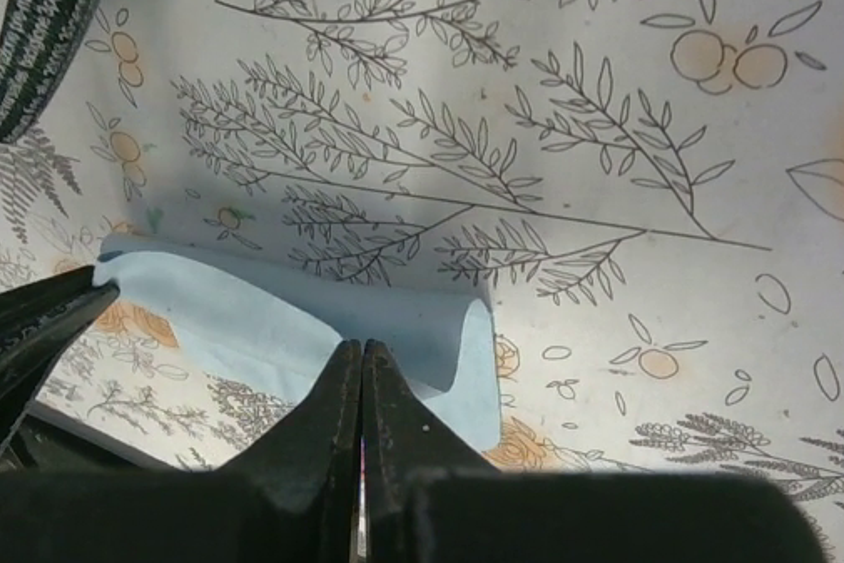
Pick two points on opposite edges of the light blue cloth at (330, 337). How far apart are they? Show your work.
Physical size: about 13.4 cm
Opposite edges: (94, 281), (495, 377)
Apparent size = sqrt((495 - 94)^2 + (377 - 281)^2) = 412 px
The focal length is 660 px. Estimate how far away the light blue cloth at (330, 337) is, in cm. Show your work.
Distance = focal length * physical size / apparent size = 660 * 13.4 / 412 = 21.5 cm
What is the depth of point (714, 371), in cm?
15.6
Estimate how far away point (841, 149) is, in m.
0.12
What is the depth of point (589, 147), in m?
0.14
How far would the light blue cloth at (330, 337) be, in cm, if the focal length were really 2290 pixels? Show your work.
Distance = focal length * physical size / apparent size = 2290 * 13.4 / 412 = 74.5 cm
